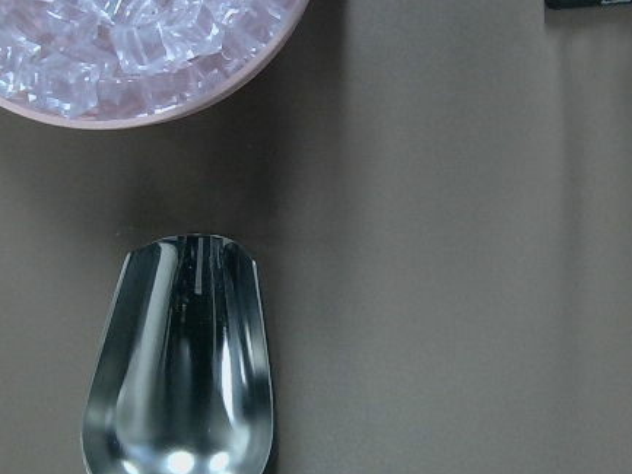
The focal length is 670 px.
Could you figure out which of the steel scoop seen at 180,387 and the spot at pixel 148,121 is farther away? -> the steel scoop seen at 180,387
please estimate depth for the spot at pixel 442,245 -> 368 mm
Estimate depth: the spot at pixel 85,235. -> 377 mm
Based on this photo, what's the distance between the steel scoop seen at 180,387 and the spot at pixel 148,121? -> 145 mm
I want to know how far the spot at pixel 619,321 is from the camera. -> 364 mm
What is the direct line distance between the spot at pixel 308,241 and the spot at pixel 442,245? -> 73 mm
